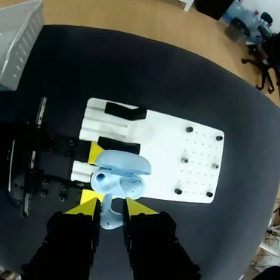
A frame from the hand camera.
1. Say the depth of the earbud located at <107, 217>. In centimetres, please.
About 9.6 cm from the camera.
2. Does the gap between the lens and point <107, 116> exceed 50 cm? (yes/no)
no
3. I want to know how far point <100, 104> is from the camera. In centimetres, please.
About 27.3 cm from the camera.
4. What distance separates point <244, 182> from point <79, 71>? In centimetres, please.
My estimate is 46.4 cm.
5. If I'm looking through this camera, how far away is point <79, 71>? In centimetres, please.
Maybe 27.5 cm.
